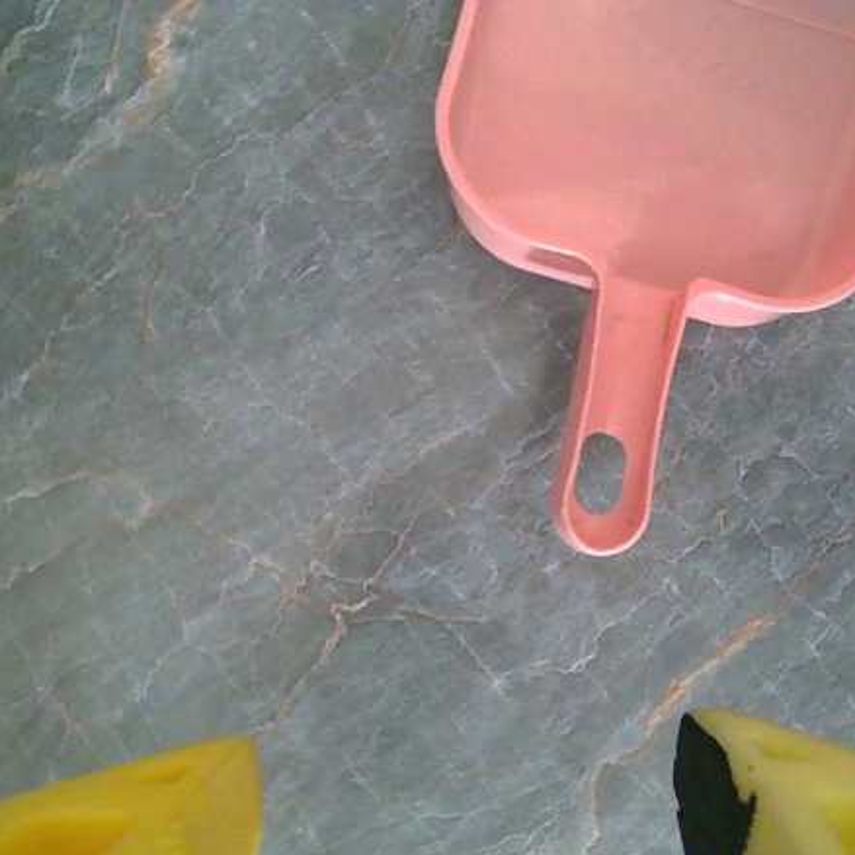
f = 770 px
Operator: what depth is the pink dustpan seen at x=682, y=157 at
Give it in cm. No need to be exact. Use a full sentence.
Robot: Along the camera's viewing axis, the pink dustpan seen at x=682, y=157 is 25 centimetres out.
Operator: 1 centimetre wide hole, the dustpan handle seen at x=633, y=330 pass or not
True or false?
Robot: false
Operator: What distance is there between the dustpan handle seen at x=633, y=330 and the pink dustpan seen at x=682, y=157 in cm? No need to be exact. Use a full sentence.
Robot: Measured point to point, the dustpan handle seen at x=633, y=330 and the pink dustpan seen at x=682, y=157 are 7 centimetres apart.
